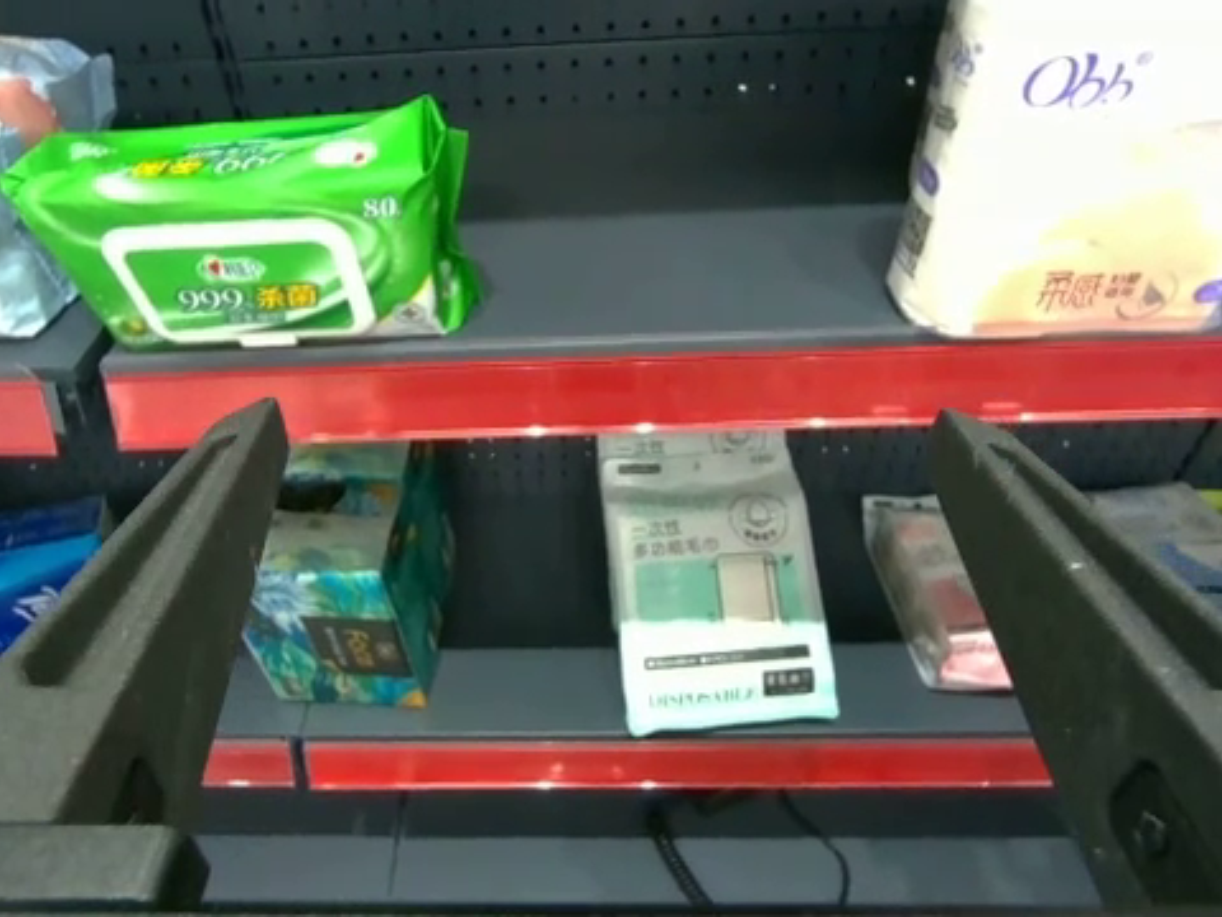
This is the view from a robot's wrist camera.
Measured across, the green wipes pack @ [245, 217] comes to 4 in.
